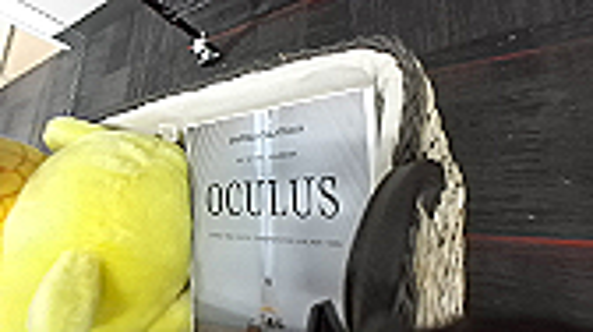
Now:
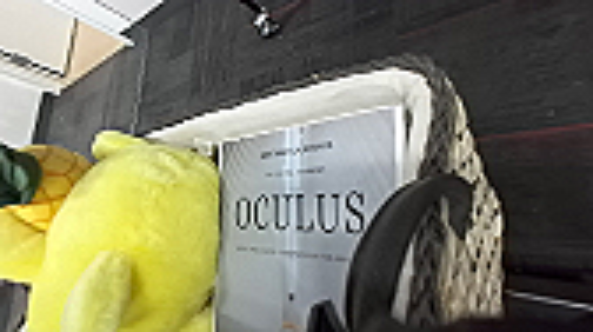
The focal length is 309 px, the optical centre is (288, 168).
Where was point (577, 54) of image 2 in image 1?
[551, 65]
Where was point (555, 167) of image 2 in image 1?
[521, 204]
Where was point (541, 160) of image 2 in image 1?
[505, 194]
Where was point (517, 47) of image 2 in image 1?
[482, 52]
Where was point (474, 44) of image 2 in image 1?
[433, 45]
